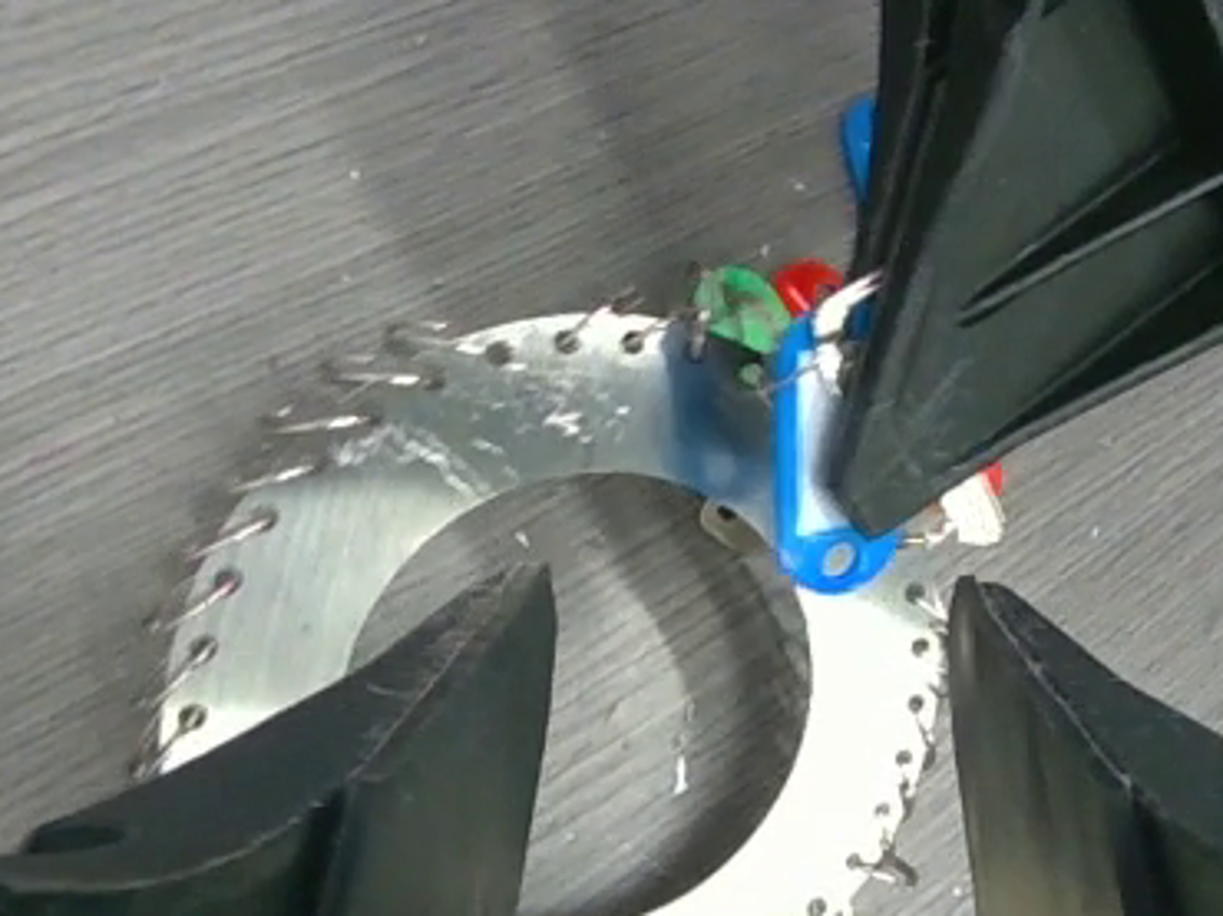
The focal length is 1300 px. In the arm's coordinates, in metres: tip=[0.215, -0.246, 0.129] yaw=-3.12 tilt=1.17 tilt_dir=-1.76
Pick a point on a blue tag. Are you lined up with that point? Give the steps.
Blue tag: pixel (824, 550)
Spot straight below the gripper: (483, 659)
Offset right in the picture: about 0.035 m
Offset up in the picture: about 0.015 m
Picture right, in the arm's axes = (cos(yaw), sin(yaw)) = (cos(-3.12), sin(-3.12)) = (-1.000, -0.022)
Picture up, in the arm's axes = (-sin(yaw), cos(yaw)) = (0.022, -1.000)
Move = offset right * picture right + offset up * picture up = 0.035 * (-1.000, -0.022) + 0.015 * (0.022, -1.000) = (-0.035, -0.016) m
Target = tip + move = (0.215, -0.246) + (-0.035, -0.016) = (0.180, -0.262) m
Distance to move = sqrt((-0.035)^2 + (-0.016)^2) = 0.038 m
Lined up (within 0.02 m)? 0.038 >= 0.02, so no
